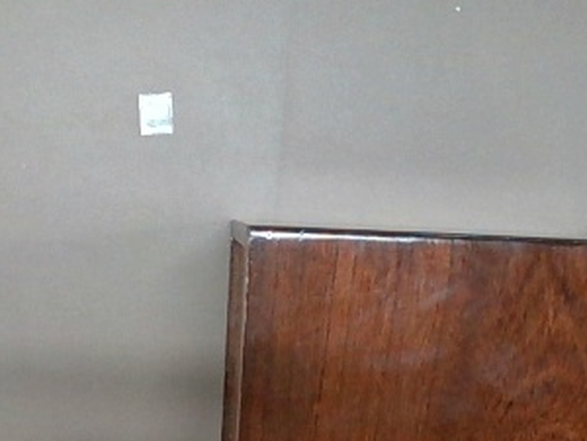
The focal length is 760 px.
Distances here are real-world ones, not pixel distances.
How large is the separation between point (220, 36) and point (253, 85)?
0.042m

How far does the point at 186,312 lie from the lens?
0.563 metres

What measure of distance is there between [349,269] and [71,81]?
29.1 centimetres

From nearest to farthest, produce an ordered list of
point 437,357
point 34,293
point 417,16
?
point 437,357
point 34,293
point 417,16

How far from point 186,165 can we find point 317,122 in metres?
0.101

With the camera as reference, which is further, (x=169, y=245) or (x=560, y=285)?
(x=169, y=245)

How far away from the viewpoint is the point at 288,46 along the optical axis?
1.879 feet

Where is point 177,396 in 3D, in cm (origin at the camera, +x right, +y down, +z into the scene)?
(-8.8, 13.4, 56.2)

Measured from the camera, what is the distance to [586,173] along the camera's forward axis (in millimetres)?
604

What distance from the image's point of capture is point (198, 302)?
1.852 feet

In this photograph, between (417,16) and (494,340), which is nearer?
(494,340)

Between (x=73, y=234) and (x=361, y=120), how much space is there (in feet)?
0.746

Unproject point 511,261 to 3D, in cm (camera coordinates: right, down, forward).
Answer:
(10.1, 2.1, 37.8)

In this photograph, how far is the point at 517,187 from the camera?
0.597 metres

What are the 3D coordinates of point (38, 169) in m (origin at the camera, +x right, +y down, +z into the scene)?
(-0.188, -0.038, 0.547)

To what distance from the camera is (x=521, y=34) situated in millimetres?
596

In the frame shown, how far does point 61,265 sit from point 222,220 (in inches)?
4.91

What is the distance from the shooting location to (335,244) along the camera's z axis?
14.42 inches

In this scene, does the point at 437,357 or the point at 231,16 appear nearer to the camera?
the point at 437,357

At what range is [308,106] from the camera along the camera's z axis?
57.5 centimetres

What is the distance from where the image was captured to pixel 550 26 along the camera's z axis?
59.9 centimetres

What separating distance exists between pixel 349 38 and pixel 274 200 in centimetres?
12.8

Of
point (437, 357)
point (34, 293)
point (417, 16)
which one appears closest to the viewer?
point (437, 357)
